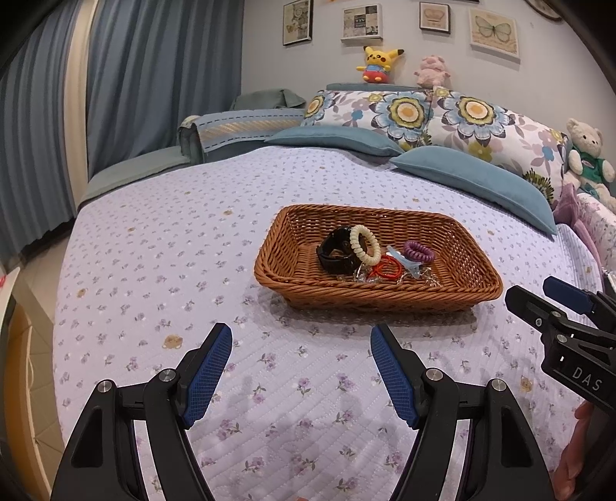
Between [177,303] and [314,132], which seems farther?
[314,132]

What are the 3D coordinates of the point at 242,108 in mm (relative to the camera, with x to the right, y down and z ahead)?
(-545, -1393, 1754)

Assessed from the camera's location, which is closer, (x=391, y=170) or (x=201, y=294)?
(x=201, y=294)

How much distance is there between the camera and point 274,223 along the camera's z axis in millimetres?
315

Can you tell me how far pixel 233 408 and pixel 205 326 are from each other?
0.329 feet

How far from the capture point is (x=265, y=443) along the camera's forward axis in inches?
5.53

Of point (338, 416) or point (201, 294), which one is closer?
point (338, 416)

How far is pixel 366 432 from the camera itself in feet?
0.487

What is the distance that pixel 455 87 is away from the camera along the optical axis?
76.2 cm

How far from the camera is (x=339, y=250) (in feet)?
1.064

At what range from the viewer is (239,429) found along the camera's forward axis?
0.485 feet

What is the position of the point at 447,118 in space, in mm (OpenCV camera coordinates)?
(593, -598, 712)

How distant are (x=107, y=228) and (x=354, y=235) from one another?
1.811ft

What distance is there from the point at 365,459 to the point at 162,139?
2.382 metres

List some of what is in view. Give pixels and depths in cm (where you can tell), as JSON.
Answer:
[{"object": "light blue hair clip", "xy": [404, 260], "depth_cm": 29.7}, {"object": "brown wicker basket", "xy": [481, 287]}, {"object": "black band", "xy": [335, 254]}, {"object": "teddy bear", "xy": [587, 154]}, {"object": "red hair tie", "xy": [387, 267]}, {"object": "cream coil hair tie", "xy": [365, 244]}]

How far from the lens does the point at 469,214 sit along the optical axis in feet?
1.666

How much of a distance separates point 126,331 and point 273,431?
19.7cm

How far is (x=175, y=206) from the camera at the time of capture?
1.698 feet
